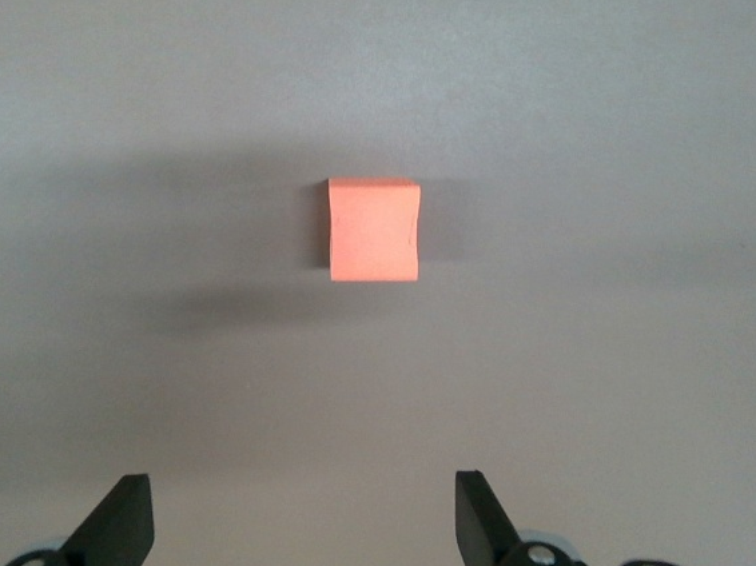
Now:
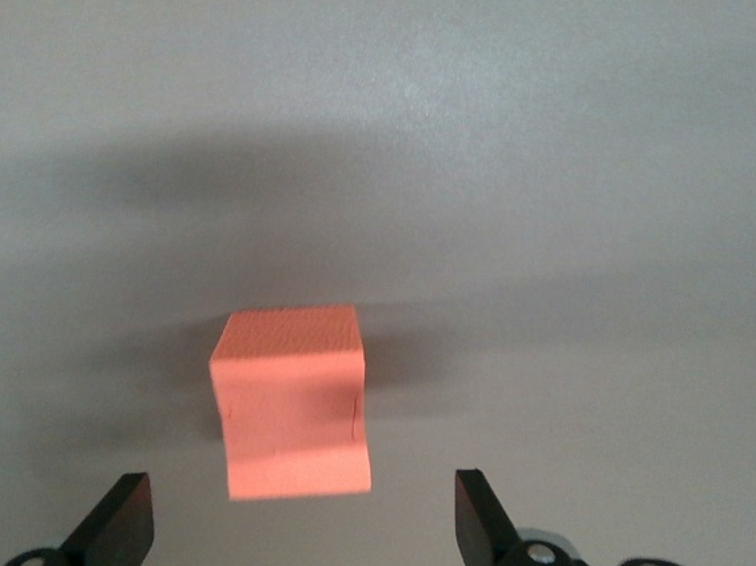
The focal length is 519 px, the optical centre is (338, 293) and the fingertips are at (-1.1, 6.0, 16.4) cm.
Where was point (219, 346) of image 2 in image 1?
[331, 182]
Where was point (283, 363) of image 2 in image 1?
[372, 190]
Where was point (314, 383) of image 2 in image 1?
[389, 204]
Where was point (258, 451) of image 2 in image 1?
[352, 248]
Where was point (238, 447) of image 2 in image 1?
[340, 244]
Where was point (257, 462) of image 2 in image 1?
[351, 256]
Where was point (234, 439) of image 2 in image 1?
[338, 238]
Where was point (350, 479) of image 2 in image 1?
[406, 270]
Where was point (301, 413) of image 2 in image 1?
[380, 223]
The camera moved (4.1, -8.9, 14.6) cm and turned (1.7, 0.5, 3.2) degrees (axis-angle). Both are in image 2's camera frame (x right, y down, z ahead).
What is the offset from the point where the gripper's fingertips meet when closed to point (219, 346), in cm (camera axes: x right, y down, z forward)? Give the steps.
Same point in image 1: (331, 182)
Lens distortion: small
Corrected for the turn = (331, 182) rotated by (-1.7, -0.5, -3.2) degrees = (321, 199)
Disparity in y = 199 - 346 = -147 px
Pixels from centre = 199 - 293 = -94 px
Depth = (focal length × move down - pixels from centre × move ahead) / disparity = (519 × (-8.9) - (-94) × 14.6) / (-147) = (-4619.1 - (-1372.4)) / (-147) = -3246.7 / (-147) = 22.1 cm
Right of the camera = (x - centre x) × depth / focal length = (219 - 338) × 22.1 / 519 = -5.1 cm
Down from the camera = (y - centre y) × depth / focal length = (346 - 293) × 22.1 / 519 = 2.3 cm
From the fingertips = (right, down, depth) - fingertips = (-5.1, 2.3, 22.1) - (-1.1, 6.0, 16.4) = (-4.0, -3.7, 5.7) cm
Would the fingertips close on that exact spot? no
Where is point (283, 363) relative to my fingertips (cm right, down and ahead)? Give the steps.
Same point in image 1: (372, 190)
Lens distortion: small
Corrected for the turn = (372, 190) rotated by (-1.7, -0.5, -3.2) degrees = (362, 204)
Disparity in y = 204 - 363 = -159 px
Pixels from centre = 204 - 293 = -89 px
Depth = (focal length × move down - pixels from centre × move ahead) / disparity = (519 × (-8.9) - (-89) × 14.6) / (-159) = (-4619.1 - (-1299.4)) / (-159) = -3319.7 / (-159) = 20.9 cm
Right of the camera = (x - centre x) × depth / focal length = (283 - 338) × 20.9 / 519 = -2.2 cm
Down from the camera = (y - centre y) × depth / focal length = (363 - 293) × 20.9 / 519 = 2.8 cm
From the fingertips = (right, down, depth) - fingertips = (-2.2, 2.8, 20.9) - (-1.1, 6.0, 16.4) = (-1.1, -3.2, 4.5) cm
Would the fingertips close on that exact spot? no
